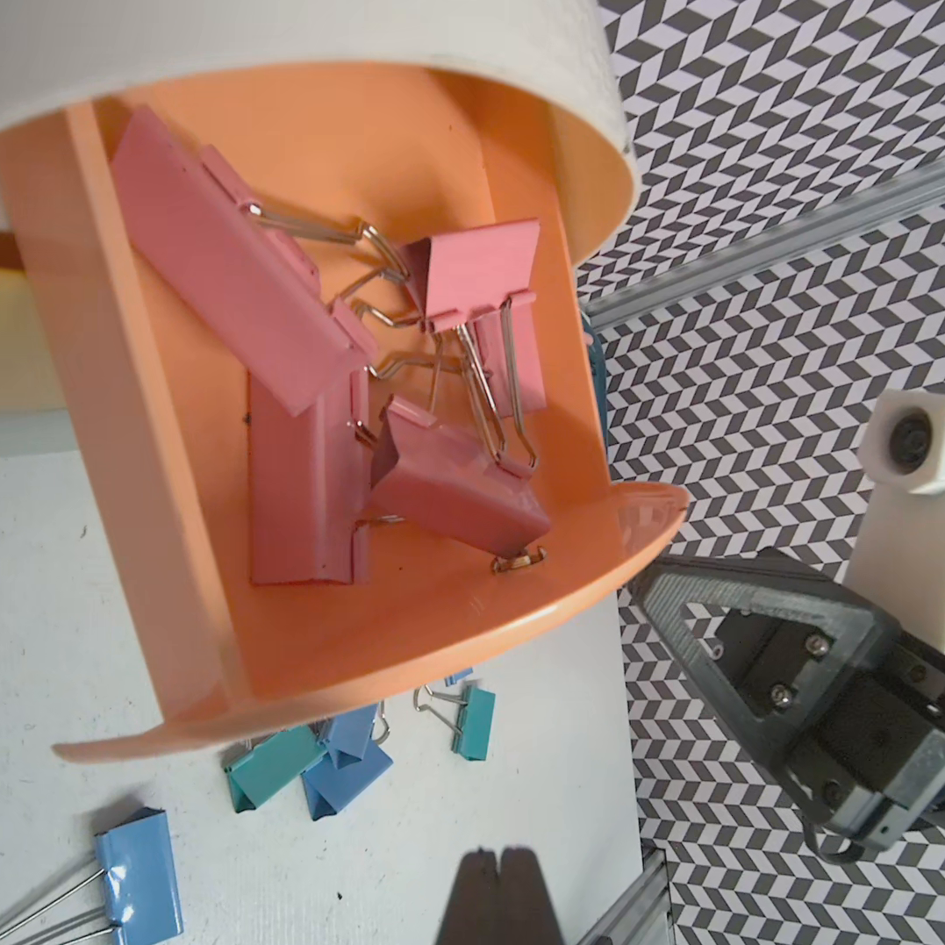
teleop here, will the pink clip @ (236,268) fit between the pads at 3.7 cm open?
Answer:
Yes
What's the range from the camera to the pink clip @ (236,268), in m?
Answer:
About 0.114 m
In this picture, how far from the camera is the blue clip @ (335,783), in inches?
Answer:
About 13.7 in
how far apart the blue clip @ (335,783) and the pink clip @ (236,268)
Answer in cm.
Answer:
About 30.3 cm
